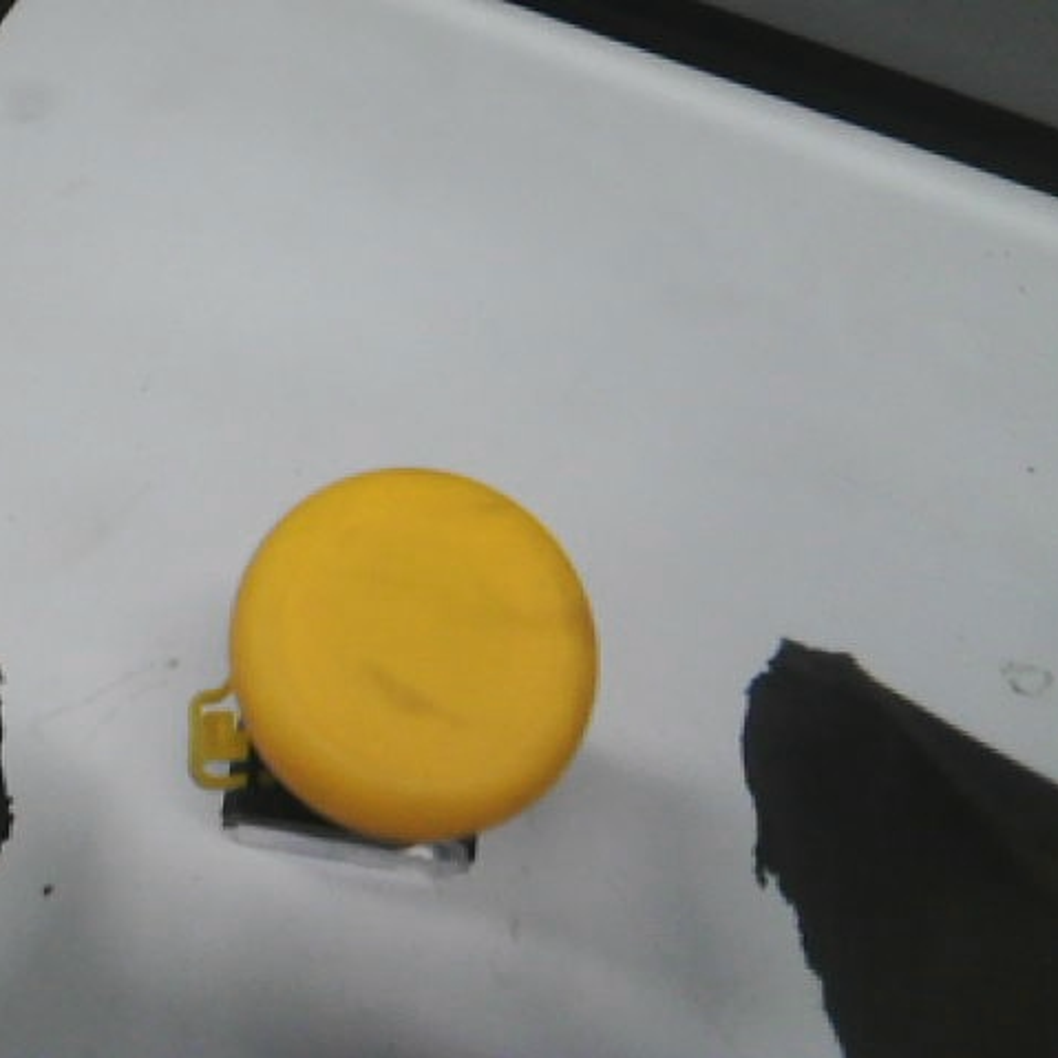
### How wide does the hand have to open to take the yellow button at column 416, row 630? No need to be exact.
Maybe 4cm.

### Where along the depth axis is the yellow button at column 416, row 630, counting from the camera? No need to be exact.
Approximately 11cm.

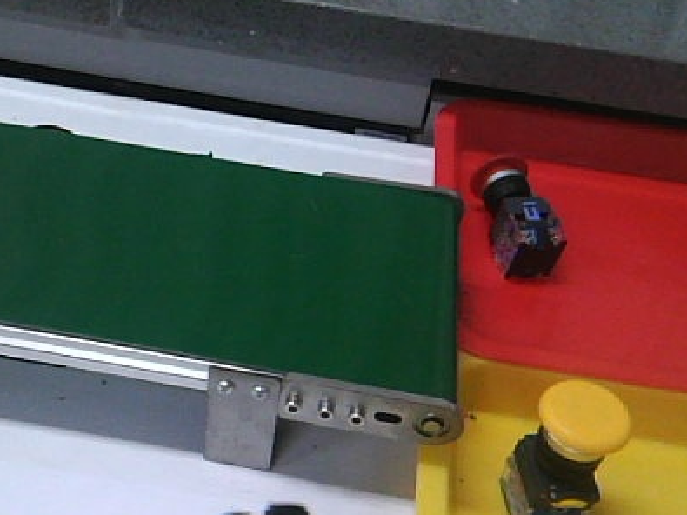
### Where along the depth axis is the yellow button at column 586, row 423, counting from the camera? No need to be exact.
Approximately 36cm.

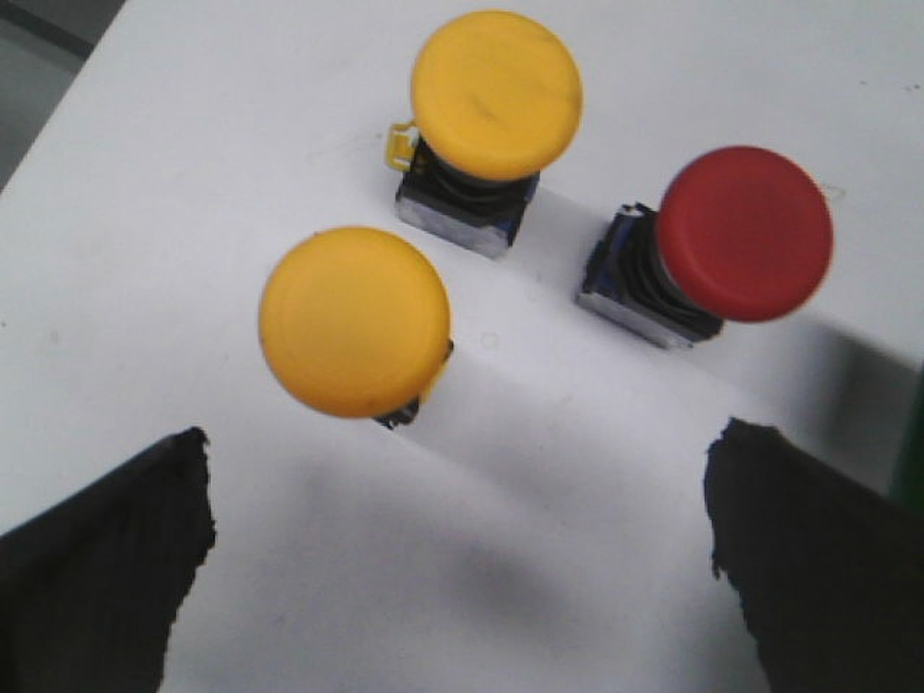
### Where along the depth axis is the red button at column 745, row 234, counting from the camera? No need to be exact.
Approximately 15cm.

